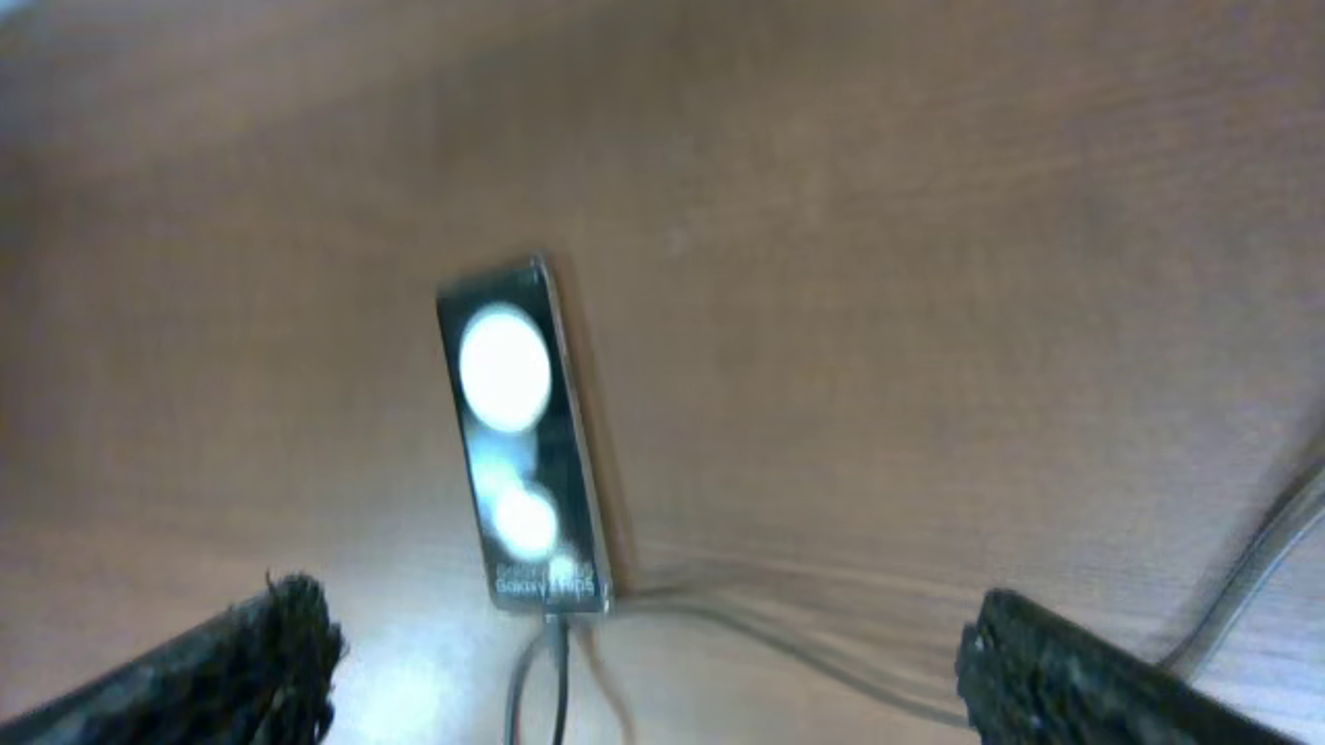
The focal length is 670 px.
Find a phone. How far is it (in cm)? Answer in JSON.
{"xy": [499, 317], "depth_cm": 33.0}
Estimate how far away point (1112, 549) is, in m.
0.228
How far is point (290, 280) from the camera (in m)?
0.414
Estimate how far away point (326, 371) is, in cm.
40.6
